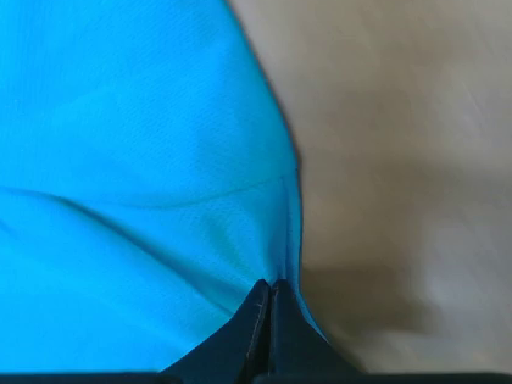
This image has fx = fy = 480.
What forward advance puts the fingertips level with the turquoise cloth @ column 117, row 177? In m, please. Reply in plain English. For the fingertips to be even with the turquoise cloth @ column 117, row 177, the arm must advance 0.023 m.
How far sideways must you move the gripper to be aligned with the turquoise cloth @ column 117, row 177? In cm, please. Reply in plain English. Seen from the wrist camera, the turquoise cloth @ column 117, row 177 is offset from the fingertips by 4.6 cm to the left.
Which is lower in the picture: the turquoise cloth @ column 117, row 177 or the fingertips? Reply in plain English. In the picture, the fingertips appear lower than the turquoise cloth @ column 117, row 177.
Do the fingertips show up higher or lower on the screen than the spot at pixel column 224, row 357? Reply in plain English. In the image, the fingertips appear higher than the spot at pixel column 224, row 357.
